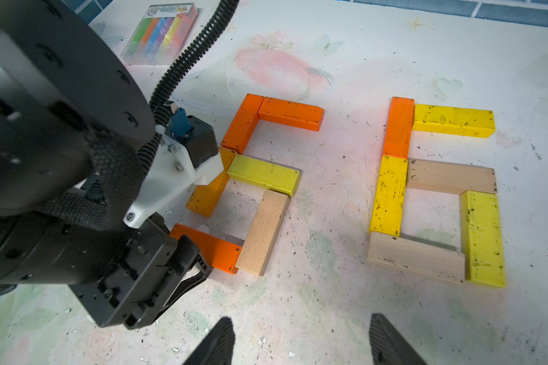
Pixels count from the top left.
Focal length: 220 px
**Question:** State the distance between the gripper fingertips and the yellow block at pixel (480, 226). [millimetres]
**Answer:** 229

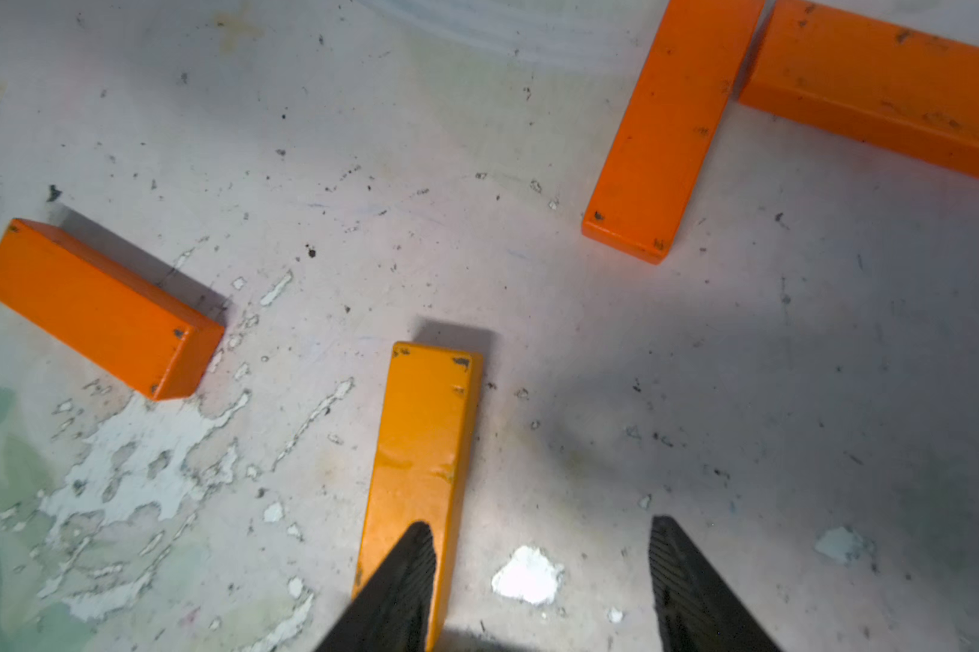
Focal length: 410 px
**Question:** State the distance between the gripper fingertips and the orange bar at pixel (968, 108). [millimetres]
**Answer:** 171

